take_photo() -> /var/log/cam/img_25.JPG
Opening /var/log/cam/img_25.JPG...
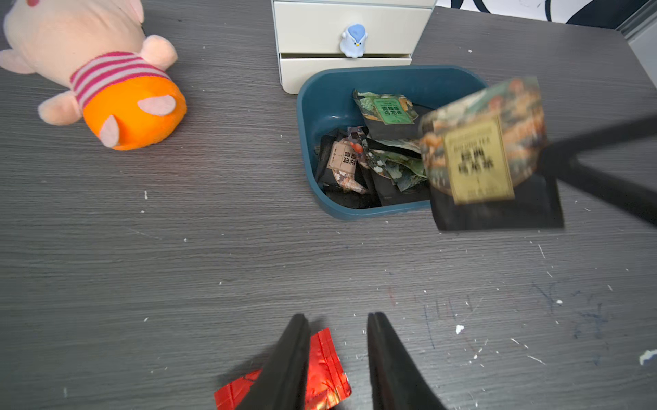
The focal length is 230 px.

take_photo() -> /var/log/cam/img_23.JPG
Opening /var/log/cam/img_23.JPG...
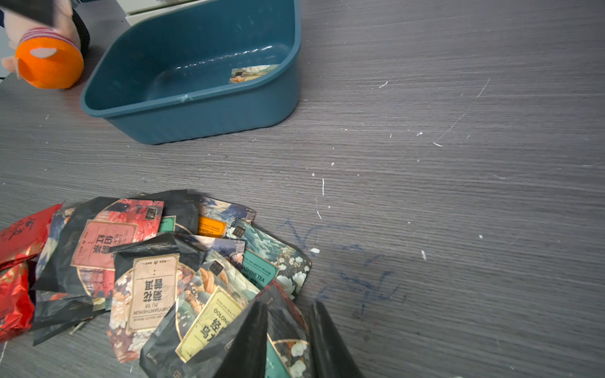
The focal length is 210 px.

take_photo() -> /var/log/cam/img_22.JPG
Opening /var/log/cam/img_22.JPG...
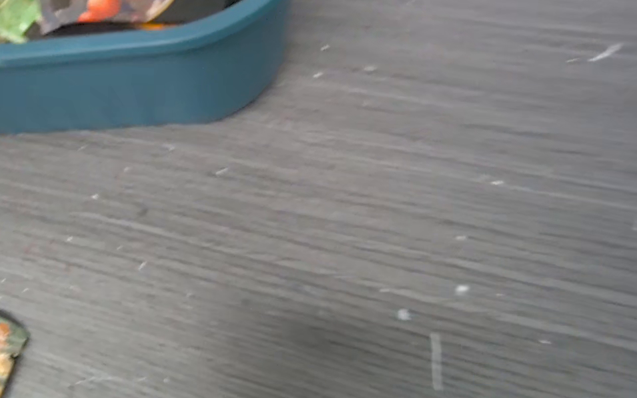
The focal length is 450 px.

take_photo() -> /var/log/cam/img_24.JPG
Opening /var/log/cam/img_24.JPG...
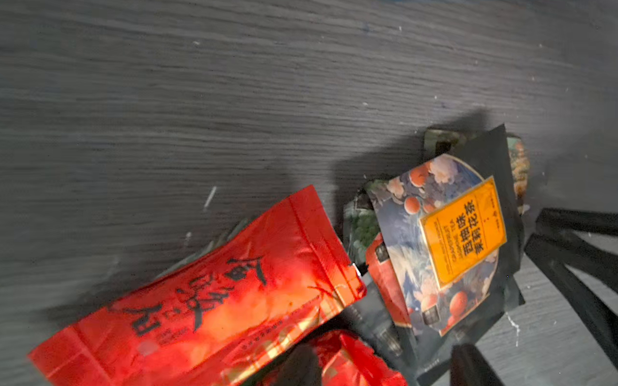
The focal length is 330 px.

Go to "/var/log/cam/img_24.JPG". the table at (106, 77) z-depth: 13 cm
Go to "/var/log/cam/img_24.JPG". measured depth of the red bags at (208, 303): 13 cm
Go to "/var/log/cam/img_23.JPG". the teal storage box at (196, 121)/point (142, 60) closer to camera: the teal storage box at (196, 121)
